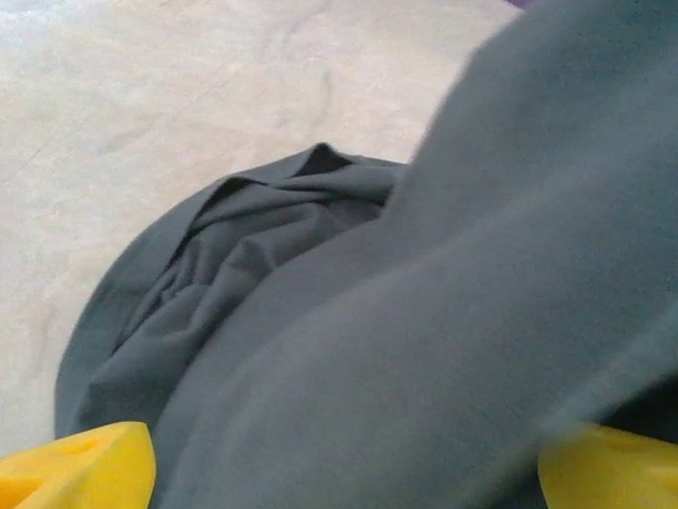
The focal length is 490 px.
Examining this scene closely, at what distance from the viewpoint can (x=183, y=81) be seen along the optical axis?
383mm

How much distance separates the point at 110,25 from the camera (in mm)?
400

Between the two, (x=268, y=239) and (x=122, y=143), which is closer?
(x=268, y=239)

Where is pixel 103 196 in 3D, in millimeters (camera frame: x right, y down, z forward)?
(-154, -38, 320)

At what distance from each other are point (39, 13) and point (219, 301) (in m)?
0.31

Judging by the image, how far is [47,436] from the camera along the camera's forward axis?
246 mm

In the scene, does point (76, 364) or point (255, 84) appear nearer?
point (76, 364)

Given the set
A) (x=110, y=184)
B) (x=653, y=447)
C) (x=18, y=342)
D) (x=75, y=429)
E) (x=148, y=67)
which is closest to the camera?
(x=653, y=447)

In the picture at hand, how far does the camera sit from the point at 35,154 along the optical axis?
12.85 inches

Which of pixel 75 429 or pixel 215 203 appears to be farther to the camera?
pixel 215 203

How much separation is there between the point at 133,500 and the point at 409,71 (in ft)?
1.38

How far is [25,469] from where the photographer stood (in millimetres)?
71

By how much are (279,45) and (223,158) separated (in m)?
0.14

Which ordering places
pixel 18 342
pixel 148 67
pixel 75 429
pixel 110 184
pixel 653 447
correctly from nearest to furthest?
1. pixel 653 447
2. pixel 75 429
3. pixel 18 342
4. pixel 110 184
5. pixel 148 67

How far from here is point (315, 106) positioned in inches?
15.56

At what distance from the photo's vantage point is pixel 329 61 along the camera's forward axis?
42.5 centimetres

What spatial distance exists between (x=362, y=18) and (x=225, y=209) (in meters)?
0.27

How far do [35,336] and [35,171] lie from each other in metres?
0.12

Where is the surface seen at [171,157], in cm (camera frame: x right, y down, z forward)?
(-11.8, -6.8, 34.5)

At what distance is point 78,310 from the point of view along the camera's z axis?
28.0 cm

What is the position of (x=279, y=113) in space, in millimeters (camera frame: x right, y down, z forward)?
(-47, -110, 384)

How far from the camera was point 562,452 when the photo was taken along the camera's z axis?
0.276 feet

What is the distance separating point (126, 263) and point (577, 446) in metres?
0.26
